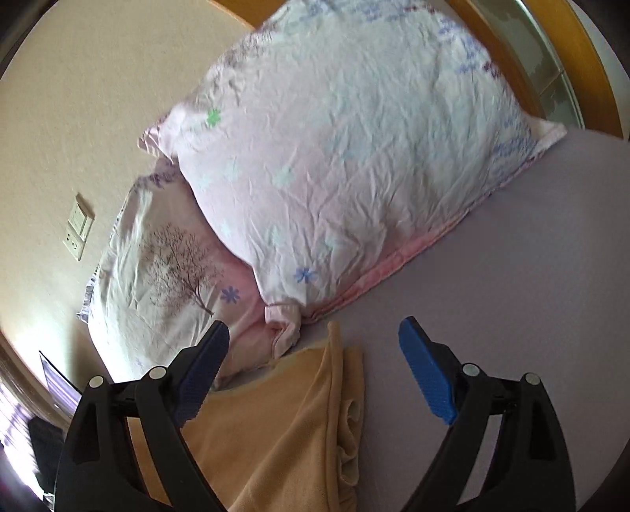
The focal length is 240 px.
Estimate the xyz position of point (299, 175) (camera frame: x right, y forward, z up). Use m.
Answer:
(-0.016, 0.211, 0.077)

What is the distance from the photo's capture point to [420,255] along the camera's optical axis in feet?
0.857

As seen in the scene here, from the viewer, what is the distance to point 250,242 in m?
0.253

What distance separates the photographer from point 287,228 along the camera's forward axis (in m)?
0.235

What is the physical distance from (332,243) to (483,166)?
0.185m

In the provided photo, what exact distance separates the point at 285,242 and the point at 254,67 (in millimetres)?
192

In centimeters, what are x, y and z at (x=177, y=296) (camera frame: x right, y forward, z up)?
(-18.9, 28.5, -4.8)

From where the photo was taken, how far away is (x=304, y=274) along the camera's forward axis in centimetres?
26.3

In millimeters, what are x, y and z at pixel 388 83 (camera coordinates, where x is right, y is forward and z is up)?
(63, 166, 157)

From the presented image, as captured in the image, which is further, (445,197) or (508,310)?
(445,197)

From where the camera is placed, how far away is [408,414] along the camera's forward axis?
14.7 centimetres

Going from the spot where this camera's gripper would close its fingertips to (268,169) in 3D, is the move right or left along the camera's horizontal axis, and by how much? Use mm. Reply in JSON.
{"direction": "left", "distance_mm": 47}

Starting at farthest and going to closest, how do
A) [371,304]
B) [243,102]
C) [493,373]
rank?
[371,304] → [243,102] → [493,373]

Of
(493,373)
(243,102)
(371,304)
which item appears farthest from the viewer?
(371,304)

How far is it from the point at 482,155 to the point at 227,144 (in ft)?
0.875

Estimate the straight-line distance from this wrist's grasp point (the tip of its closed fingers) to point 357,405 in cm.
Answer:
9.1

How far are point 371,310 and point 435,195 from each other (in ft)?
0.470

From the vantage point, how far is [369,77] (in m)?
0.166

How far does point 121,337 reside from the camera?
30.3 centimetres

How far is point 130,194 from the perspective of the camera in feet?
0.899

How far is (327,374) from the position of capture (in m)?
0.184

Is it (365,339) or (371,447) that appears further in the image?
(365,339)

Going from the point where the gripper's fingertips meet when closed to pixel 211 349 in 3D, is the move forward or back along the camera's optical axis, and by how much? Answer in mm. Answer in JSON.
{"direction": "back", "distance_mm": 42}

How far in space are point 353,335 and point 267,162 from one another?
0.201 m

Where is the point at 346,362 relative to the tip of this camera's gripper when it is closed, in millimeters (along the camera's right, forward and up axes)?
(25, 71, -53)

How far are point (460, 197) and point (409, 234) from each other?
0.238 ft

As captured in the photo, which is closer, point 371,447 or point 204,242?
point 371,447
